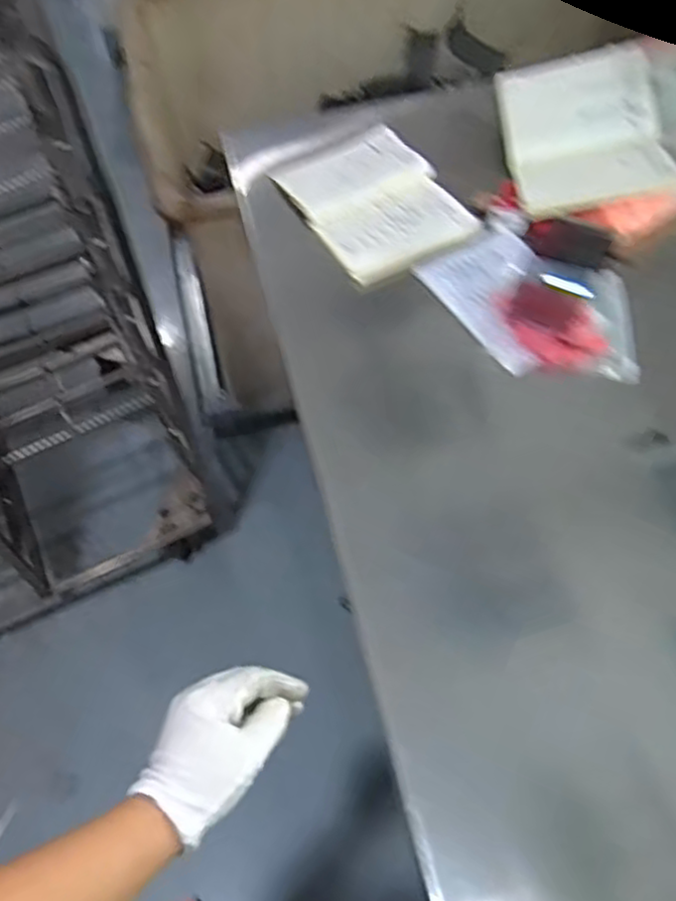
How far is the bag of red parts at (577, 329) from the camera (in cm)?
77.4
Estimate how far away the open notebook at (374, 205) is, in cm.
89.5
